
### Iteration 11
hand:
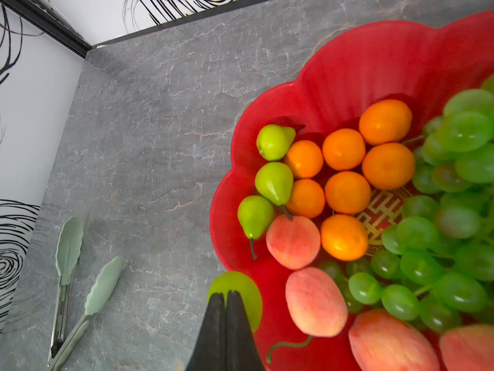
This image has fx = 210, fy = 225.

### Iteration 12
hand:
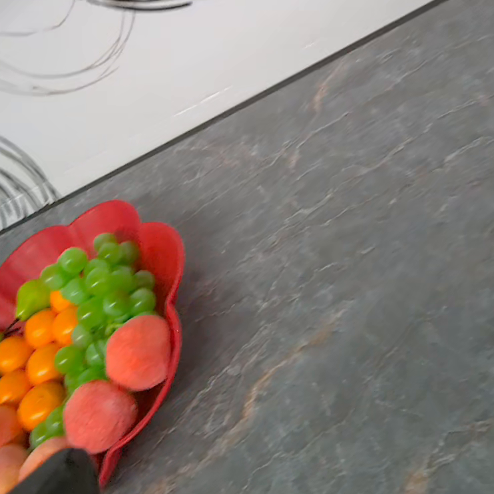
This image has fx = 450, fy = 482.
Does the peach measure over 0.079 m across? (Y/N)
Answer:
N
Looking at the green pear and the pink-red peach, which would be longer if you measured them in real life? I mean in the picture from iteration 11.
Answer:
pink-red peach
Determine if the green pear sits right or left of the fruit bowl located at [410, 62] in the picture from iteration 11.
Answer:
left
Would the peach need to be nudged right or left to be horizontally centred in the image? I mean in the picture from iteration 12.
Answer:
right
